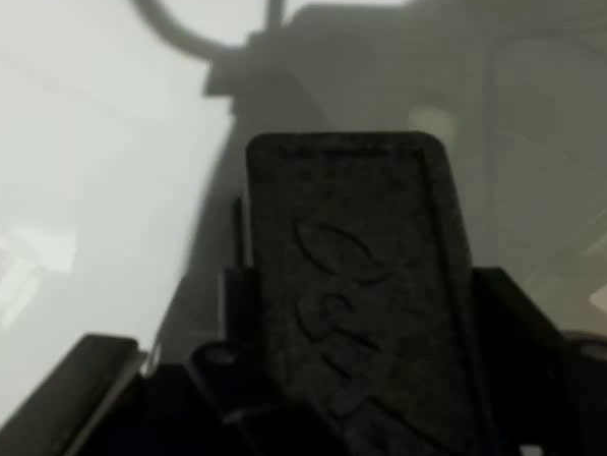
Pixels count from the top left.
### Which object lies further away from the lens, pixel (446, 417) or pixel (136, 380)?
Pixel (446, 417).

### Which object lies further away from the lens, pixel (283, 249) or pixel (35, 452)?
Pixel (283, 249).

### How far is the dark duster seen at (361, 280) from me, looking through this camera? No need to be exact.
Around 158 mm.

